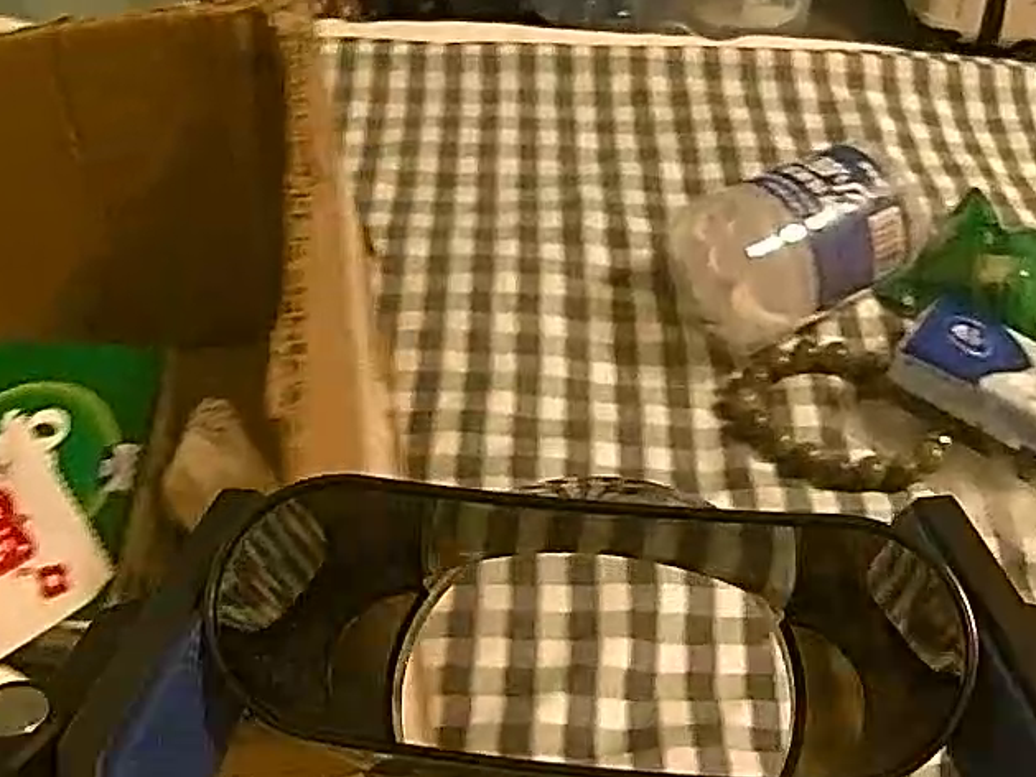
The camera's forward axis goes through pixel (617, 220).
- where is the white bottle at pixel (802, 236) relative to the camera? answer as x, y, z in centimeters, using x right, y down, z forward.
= 8.0, -0.3, 36.5
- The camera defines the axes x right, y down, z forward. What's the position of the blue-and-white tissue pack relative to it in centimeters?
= 13.4, 4.3, 34.5
